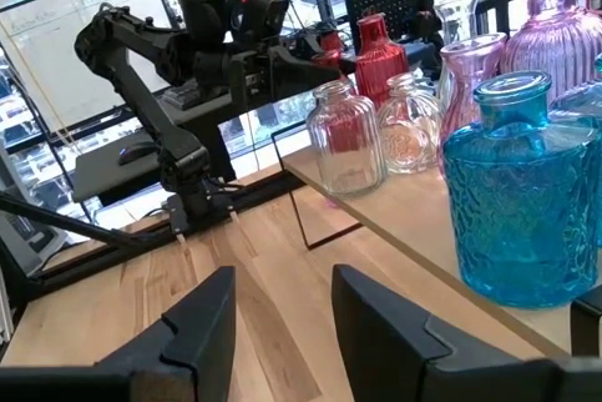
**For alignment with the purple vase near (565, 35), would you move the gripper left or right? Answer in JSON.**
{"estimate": "right"}

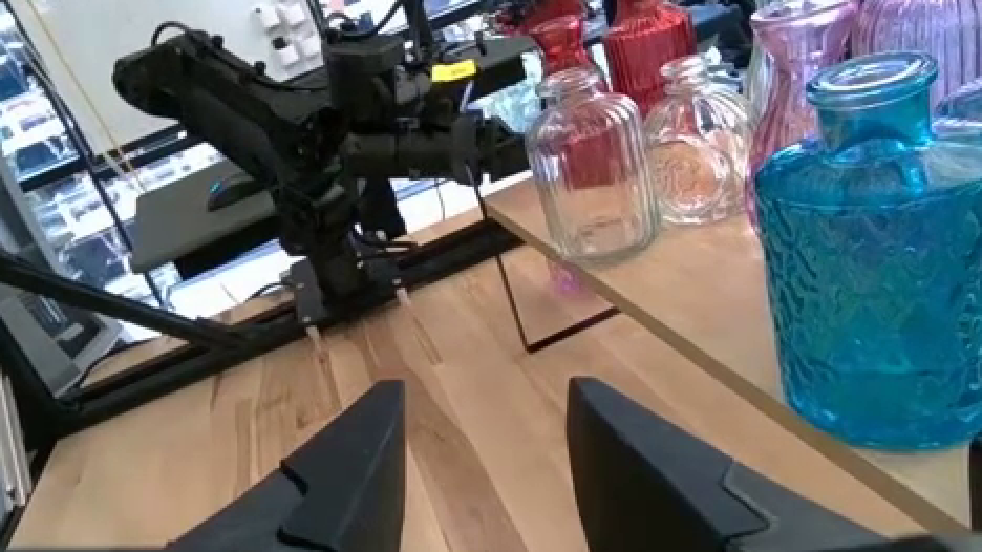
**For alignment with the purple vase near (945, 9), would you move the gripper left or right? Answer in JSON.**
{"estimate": "right"}

